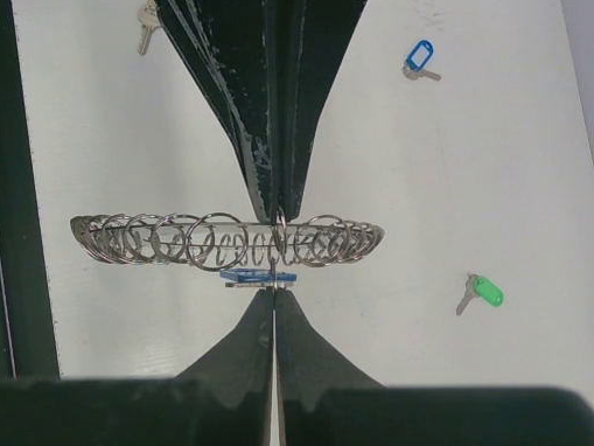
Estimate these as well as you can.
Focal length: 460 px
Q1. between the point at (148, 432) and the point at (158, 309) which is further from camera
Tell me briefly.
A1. The point at (158, 309), I'd say.

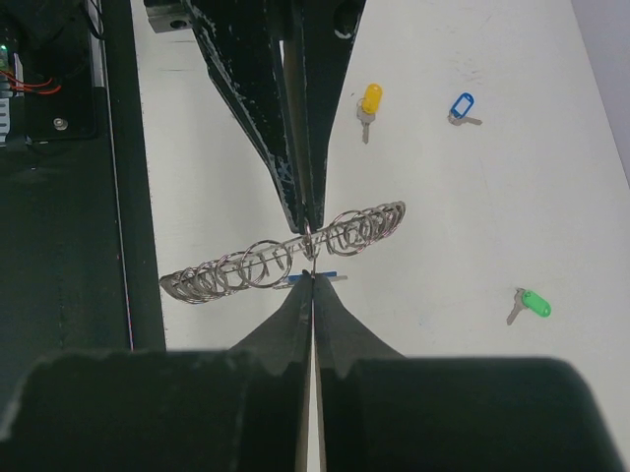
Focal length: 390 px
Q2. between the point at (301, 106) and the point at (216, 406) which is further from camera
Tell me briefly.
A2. The point at (301, 106), I'd say.

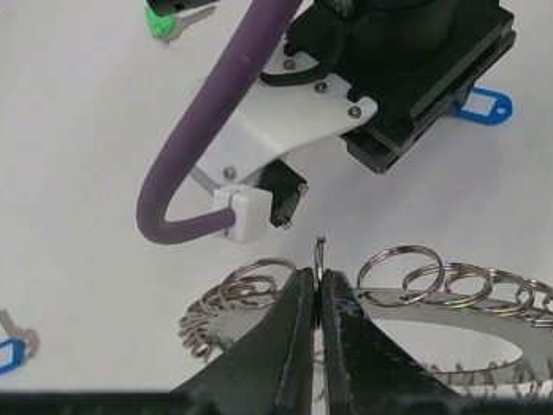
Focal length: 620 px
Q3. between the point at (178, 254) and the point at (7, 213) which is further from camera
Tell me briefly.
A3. The point at (7, 213), I'd say.

